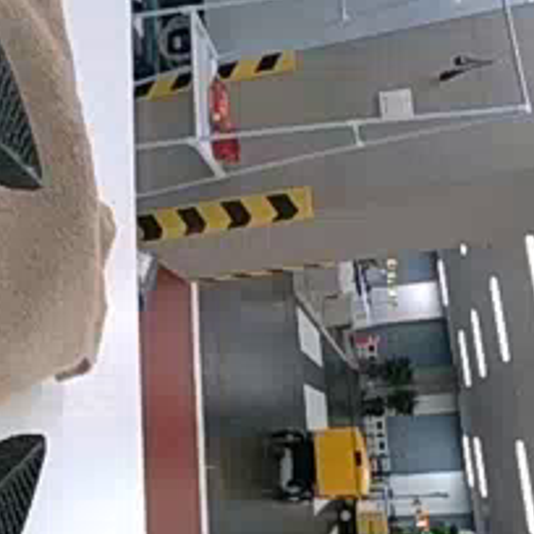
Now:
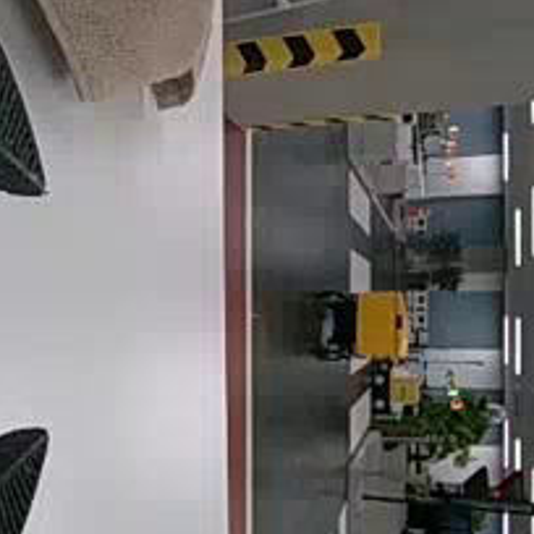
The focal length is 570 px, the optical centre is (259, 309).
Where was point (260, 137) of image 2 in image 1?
[206, 287]
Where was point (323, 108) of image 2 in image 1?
[264, 262]
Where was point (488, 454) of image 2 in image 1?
out of view
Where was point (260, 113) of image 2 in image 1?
[203, 268]
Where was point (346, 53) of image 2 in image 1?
[281, 215]
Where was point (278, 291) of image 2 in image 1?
[235, 437]
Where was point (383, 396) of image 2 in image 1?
[351, 533]
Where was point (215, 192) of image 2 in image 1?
[132, 433]
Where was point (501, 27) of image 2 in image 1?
[420, 189]
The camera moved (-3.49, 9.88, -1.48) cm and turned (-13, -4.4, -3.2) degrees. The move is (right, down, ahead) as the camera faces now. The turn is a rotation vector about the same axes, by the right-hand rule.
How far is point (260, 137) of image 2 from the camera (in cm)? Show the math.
Match in image 1: (206, 287)
Lens distortion: small
With the camera's turn undone = (206, 287) rotated by (13, 4.4, 3.2) degrees = (254, 153)
Shift in y = 153 - 137 = 16 px
Pixels from centre = 153 - 309 = -156 px
Depth = (focal length * move down - pixels from centre * move ahead) / shift = (570 * 9.88 - (-156) * (-1.48)) / 16 = (5631.6 - 230.88) / 16 = 5400.72 / 16 = 337.5 cm
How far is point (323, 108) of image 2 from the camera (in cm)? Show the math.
Match in image 1: (264, 262)
Lens distortion: small
With the camera's turn undone = (264, 262) rotated by (13, 4.4, 3.2) degrees = (316, 128)
Shift in y = 128 - 108 = 20 px
Pixels from centre = 128 - 309 = -181 px
Depth = (focal length * move down - pixels from centre * move ahead) / shift = (570 * 9.88 - (-181) * (-1.48)) / 20 = (5631.6 - 267.88) / 20 = 5363.72 / 20 = 268.2 cm
